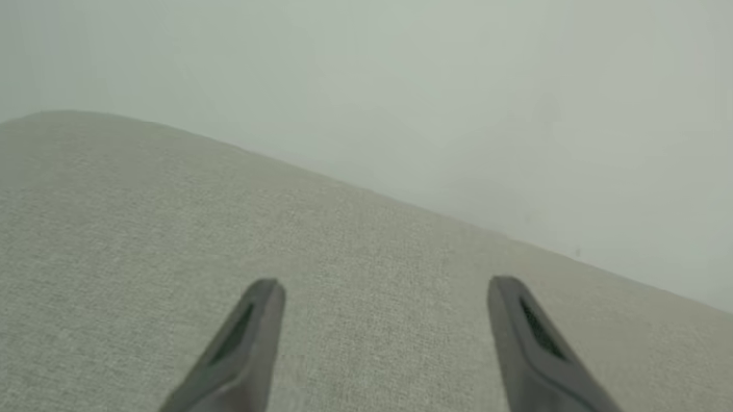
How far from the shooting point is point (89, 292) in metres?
0.245

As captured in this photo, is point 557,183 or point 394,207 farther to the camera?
point 557,183

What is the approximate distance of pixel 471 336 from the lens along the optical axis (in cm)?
28.6

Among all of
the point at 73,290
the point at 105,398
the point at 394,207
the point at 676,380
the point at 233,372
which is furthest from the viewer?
the point at 394,207

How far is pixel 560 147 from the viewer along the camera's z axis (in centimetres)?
67.4

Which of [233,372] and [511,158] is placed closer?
[233,372]

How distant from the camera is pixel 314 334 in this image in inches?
10.05

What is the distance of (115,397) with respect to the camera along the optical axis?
7.76 inches

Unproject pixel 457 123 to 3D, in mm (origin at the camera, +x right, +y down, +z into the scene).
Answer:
(121, -108, 679)

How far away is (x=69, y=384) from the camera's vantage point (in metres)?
0.198

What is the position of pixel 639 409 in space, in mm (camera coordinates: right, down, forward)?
(154, 114, 270)

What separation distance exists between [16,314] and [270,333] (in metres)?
0.192

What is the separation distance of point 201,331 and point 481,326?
0.525 feet

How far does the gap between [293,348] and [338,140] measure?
491mm

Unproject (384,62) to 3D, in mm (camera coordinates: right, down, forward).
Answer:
(24, -181, 663)

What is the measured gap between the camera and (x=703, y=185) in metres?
0.669

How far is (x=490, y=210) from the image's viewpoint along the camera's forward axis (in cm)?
71.9

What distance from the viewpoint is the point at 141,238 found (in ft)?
0.963

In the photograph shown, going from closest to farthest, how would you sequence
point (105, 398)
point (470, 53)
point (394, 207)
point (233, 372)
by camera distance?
1. point (233, 372)
2. point (105, 398)
3. point (394, 207)
4. point (470, 53)

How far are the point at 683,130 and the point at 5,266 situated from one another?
0.721 m

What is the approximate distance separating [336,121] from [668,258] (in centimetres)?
51.2

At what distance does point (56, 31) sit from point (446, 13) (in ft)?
1.706

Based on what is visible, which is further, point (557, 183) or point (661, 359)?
point (557, 183)
